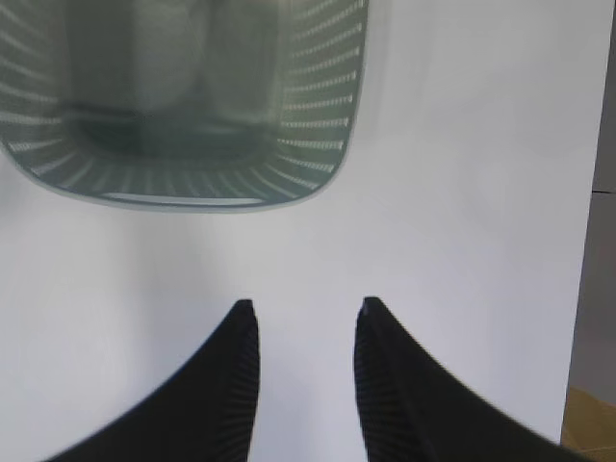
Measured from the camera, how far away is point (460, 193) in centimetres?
35.7

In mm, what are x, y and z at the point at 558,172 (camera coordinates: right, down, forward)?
(202, -33, 387)

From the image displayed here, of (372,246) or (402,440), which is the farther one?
(372,246)

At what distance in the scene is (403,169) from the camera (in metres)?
0.34

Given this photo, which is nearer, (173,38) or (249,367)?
(249,367)

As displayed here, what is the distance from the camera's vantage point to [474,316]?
0.37m

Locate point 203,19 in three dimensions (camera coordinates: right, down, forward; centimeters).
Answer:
(-6.3, -11.5, 28.2)

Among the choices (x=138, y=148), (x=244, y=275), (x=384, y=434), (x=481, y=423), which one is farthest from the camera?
(x=244, y=275)

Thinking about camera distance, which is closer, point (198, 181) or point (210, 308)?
point (198, 181)

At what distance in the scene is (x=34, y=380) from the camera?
0.890 feet

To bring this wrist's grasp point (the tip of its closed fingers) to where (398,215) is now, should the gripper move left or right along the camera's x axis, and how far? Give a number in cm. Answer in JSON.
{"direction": "right", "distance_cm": 6.5}

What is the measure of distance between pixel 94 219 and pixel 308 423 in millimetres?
198

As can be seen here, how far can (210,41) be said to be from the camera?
285 millimetres

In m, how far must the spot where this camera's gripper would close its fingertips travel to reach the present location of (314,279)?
0.20

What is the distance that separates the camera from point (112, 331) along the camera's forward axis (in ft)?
0.93

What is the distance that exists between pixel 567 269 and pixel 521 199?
3.16 inches

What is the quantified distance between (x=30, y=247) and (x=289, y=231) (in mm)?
150

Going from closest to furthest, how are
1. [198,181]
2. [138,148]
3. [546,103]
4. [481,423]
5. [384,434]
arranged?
[481,423], [384,434], [198,181], [138,148], [546,103]

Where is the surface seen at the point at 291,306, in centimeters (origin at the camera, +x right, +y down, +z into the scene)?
(-1.3, 6.4, 32.0)

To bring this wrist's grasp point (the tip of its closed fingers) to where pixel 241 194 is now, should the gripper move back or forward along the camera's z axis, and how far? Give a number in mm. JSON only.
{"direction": "forward", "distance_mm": 109}

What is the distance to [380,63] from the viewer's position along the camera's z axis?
1.062ft

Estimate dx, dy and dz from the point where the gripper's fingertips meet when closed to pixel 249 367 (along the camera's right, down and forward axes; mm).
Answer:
(-12, 7, -22)

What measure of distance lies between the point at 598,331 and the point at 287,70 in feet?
3.04

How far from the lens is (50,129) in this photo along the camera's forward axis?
23.6 cm

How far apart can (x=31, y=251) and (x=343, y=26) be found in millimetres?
209

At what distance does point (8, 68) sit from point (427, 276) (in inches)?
11.27

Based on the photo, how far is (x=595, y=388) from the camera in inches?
37.76
